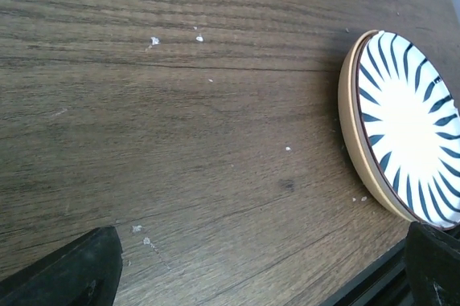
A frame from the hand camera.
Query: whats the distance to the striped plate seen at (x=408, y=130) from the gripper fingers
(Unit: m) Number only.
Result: 0.272
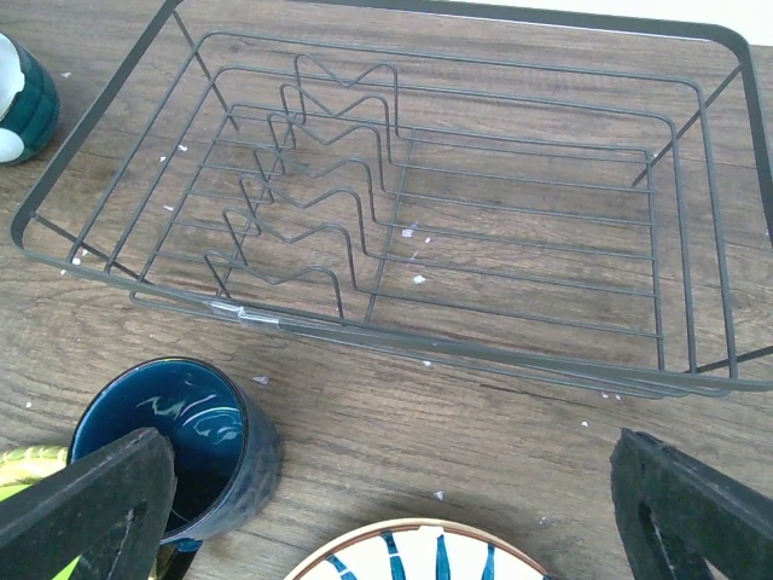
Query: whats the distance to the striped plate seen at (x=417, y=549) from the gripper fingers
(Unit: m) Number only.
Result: 0.189
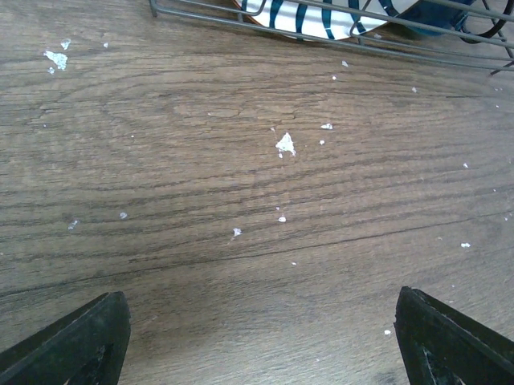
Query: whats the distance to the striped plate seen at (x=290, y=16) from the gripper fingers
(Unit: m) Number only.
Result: 0.241
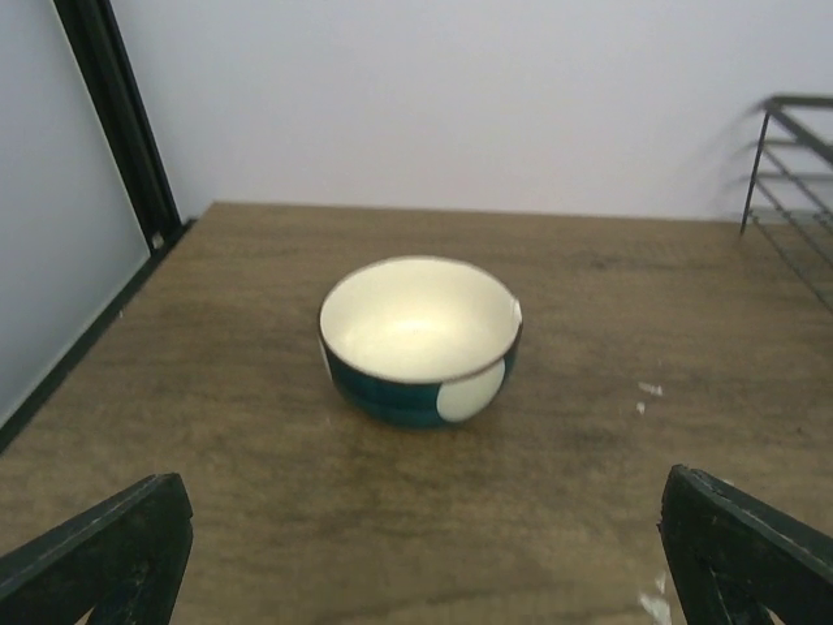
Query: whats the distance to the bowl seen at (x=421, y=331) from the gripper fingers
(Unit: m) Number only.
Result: 0.240
